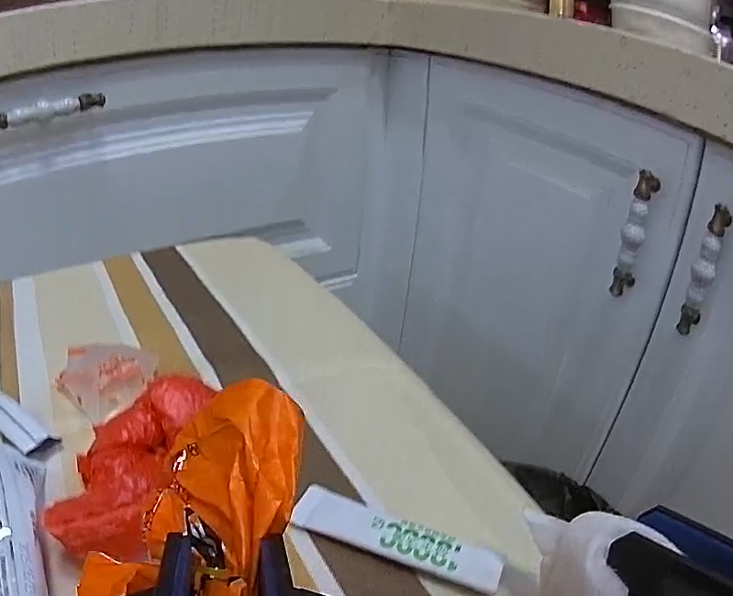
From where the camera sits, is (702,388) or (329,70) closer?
(702,388)

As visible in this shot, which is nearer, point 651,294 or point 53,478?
point 53,478

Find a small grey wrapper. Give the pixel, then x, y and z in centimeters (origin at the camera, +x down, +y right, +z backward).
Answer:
(11, 418), at (5.5, -17.4, -23.6)

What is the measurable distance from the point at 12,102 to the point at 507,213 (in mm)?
512

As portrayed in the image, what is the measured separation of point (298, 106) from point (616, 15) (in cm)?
57.8

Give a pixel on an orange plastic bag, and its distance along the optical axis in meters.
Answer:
(240, 464), 0.118 meters

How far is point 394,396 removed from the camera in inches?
11.91

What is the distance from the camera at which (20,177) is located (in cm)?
46.6

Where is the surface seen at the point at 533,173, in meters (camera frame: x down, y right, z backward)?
(-0.134, 0.178, -0.571)

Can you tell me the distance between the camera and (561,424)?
1.988 ft

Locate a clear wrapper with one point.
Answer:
(103, 376)

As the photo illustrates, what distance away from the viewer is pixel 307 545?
0.682ft

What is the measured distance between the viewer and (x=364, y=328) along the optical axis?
36.4cm

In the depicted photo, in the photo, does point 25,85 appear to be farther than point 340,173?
No

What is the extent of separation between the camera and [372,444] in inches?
10.46

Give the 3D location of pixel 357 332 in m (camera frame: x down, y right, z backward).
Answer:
(0.022, -0.006, -0.357)

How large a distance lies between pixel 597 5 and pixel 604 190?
0.53 meters

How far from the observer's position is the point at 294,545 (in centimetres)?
20.7

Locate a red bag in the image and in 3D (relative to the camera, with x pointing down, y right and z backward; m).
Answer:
[134, 454], at (0.058, -0.087, -0.195)

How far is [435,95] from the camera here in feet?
2.15

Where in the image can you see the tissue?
(579, 580)

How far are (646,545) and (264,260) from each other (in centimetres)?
35.8

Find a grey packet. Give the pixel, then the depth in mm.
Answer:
(4, 556), 150 mm
